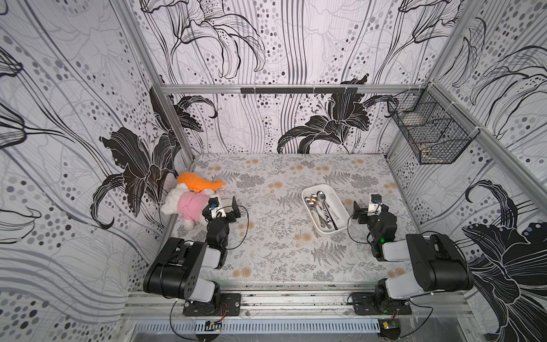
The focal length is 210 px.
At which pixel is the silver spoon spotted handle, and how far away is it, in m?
(326, 216), 0.958 m
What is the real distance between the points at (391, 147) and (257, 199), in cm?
82.9
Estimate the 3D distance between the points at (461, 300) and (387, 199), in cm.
45.8
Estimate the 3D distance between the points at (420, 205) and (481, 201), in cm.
30.8
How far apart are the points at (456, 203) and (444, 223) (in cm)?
10.3
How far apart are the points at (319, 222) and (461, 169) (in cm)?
58.6
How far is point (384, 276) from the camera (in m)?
0.814
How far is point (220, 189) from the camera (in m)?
1.088
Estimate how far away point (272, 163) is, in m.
1.201
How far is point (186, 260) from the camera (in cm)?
47.1
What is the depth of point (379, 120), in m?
1.101
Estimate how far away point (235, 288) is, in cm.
81.4
